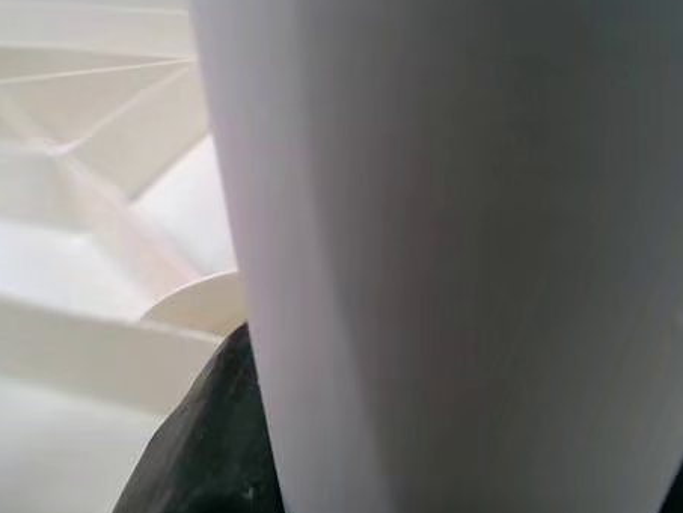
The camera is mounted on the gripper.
> From where this photo was taken, how far away is the leg at 501,243?
A: 3 cm
B: 1 cm
C: 5 cm
D: 2 cm
C
> Tell me the distance from the camera to the point at 296,486.
A: 3 cm
B: 6 cm
C: 2 cm
D: 12 cm
B
> What's the z-distance of the point at 552,165 from the camera?
A: 5 cm
B: 10 cm
A
> Tell me how far into the scene the point at 290,162 sits, measured from the camera.
A: 15 cm
B: 9 cm
C: 6 cm
C
> Estimate how far from the lens the point at 305,11 is.
A: 3 cm
B: 1 cm
C: 5 cm
C
> I want to know how far the point at 656,296 is from the camera.
A: 13 cm
B: 8 cm
C: 5 cm
D: 22 cm
C
> Along the viewing direction, how far away is the point at 528,246?
A: 2 cm
B: 11 cm
C: 5 cm
D: 24 cm
C
> Need depth of the point at 252,491 from the camera.
A: 41 cm
B: 6 cm
C: 11 cm
D: 21 cm
B
